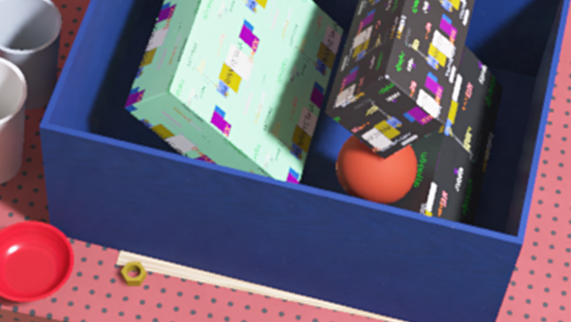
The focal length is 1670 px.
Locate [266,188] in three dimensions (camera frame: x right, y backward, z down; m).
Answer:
(-0.015, -1.348, 0.022)

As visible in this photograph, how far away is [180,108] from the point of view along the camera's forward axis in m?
1.418

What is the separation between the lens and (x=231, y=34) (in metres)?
1.471

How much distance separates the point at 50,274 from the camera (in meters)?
1.470

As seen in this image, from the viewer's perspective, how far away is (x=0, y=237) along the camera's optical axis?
1471 mm

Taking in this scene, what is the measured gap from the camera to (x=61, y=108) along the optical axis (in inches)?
54.97

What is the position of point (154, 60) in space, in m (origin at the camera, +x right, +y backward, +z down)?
(-0.114, -1.451, -0.087)

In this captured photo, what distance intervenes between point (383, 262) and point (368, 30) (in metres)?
0.196

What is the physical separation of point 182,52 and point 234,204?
143 mm

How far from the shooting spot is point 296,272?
1.446 metres

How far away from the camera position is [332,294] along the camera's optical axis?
1.461 meters

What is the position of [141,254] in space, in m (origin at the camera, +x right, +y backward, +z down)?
(-0.128, -1.487, 0.083)

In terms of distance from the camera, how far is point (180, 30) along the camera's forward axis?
1450 millimetres

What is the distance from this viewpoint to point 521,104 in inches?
63.14
